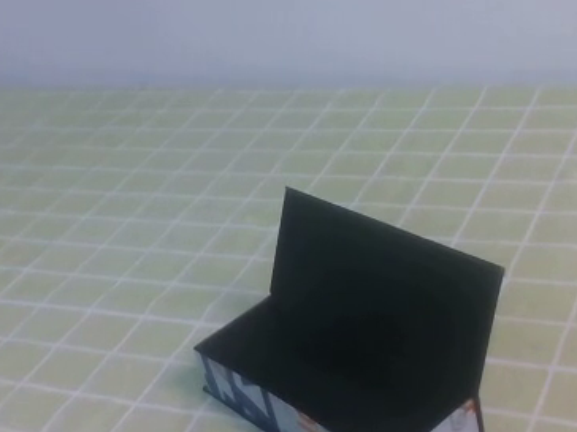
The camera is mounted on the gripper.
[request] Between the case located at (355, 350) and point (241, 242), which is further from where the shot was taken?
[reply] I'd go with point (241, 242).
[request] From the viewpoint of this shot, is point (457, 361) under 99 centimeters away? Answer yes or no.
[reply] Yes
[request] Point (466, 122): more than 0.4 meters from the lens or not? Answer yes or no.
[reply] Yes
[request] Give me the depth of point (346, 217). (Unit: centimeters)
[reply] Roughly 53.9 centimeters from the viewpoint.
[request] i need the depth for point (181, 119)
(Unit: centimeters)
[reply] It's roughly 102.1 centimeters from the lens.
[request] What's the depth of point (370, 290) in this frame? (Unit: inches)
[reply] Its depth is about 20.7 inches.
